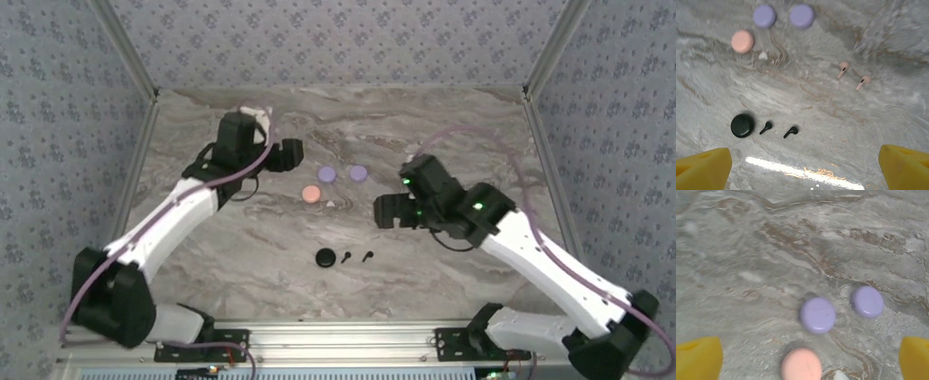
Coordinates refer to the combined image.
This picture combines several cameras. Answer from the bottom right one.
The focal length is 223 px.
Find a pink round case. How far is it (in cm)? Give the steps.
Position in the image: (801, 369)
Endpoints: (783, 379), (820, 361)
Apparent size = √((820 - 783)² + (379 - 361)²) = 41 px
Physical size ≈ 4.8 cm
Depth = focal length × physical size / apparent size = 223 × 4.8 / 41 = 26.1 cm
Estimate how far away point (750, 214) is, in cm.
35.6
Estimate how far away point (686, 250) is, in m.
0.301
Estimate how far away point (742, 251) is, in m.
0.324
